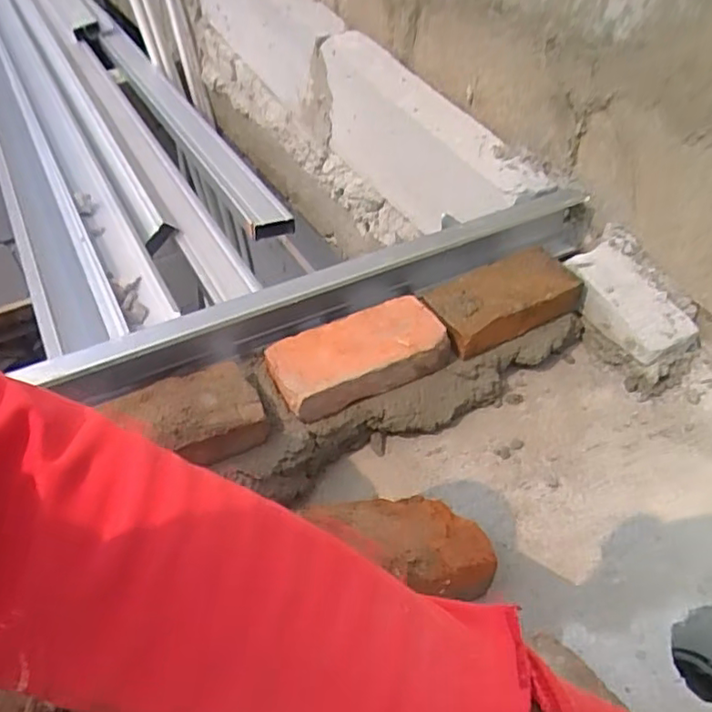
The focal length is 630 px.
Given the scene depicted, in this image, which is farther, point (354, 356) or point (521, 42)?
point (521, 42)

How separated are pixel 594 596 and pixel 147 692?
0.45m

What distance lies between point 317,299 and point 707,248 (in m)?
0.42

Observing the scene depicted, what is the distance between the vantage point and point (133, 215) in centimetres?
107.5

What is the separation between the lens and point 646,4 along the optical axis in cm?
64.5

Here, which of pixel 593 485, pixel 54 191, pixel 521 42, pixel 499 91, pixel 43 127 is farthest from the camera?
pixel 43 127

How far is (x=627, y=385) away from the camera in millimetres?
706

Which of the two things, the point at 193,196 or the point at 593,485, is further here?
the point at 193,196

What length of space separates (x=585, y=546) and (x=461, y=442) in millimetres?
155

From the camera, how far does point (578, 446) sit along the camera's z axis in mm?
652

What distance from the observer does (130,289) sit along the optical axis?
93.8 cm

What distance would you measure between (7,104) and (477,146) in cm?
115.8

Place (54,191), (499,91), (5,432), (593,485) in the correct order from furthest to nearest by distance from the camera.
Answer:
(54,191) → (499,91) → (593,485) → (5,432)

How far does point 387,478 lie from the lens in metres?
0.64

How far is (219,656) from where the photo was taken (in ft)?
0.61

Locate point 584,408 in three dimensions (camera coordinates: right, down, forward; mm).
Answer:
(249, 57, 688)

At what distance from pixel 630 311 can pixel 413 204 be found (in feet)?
1.53

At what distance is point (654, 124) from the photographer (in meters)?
0.69

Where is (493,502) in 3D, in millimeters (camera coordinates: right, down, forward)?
(132, 141, 610)

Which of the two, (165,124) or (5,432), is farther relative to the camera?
(165,124)

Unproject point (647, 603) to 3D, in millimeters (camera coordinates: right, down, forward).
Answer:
(247, 209, 534)

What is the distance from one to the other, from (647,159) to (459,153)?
26.8cm

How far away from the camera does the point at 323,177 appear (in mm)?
1205
